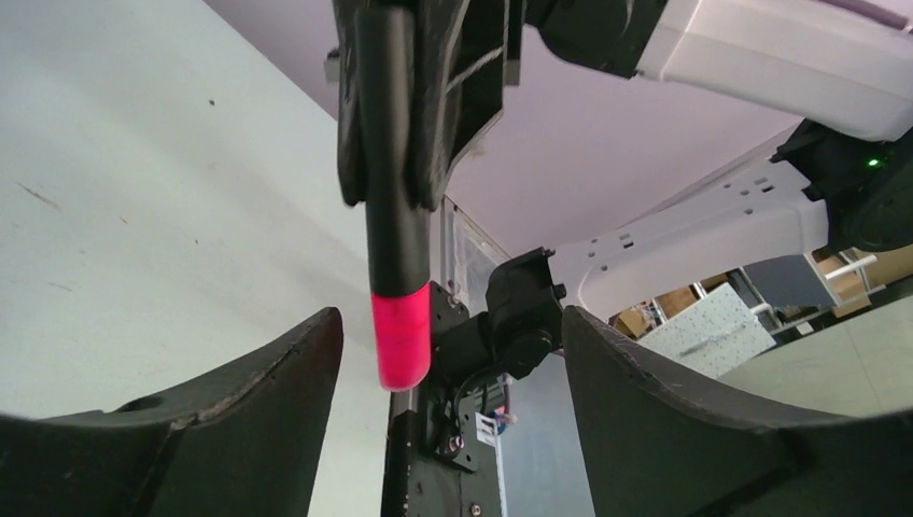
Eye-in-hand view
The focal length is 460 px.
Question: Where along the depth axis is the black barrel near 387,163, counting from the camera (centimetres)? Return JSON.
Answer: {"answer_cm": 11.6}

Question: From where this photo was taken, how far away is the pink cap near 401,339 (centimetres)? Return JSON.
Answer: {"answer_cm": 13.4}

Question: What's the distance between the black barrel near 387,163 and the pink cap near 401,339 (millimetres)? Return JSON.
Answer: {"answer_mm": 51}

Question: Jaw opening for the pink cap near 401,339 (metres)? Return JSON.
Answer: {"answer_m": 0.016}

